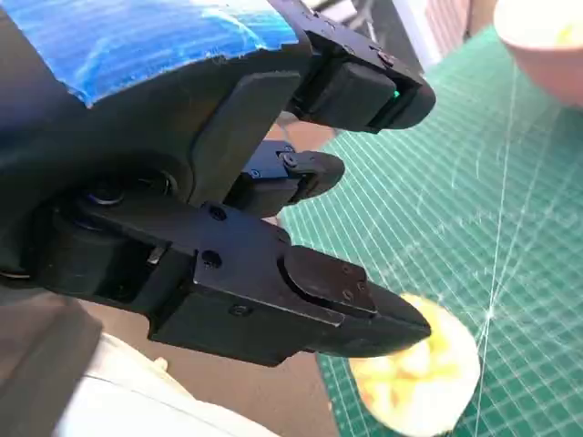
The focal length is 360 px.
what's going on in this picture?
a black robotic hand with blue tape on it is reaching over a green gridded mat, with a round pale yellow item under one fingertip and part of a pink bowl in the top right corner.
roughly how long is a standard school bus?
around 10 to 14 meters
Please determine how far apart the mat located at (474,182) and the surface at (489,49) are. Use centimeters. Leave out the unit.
22.6
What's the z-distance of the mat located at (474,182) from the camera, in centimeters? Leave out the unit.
30.8
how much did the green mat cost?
can't tell from the photo
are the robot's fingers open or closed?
the fingers are open and spread apart.
